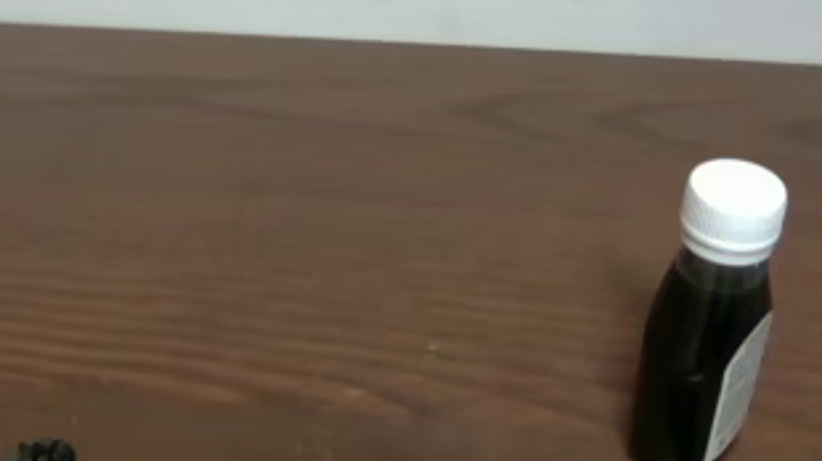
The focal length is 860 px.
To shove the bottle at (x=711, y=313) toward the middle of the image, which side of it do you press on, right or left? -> right
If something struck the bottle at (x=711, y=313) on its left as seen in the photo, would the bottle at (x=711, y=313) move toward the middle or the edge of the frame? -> the edge
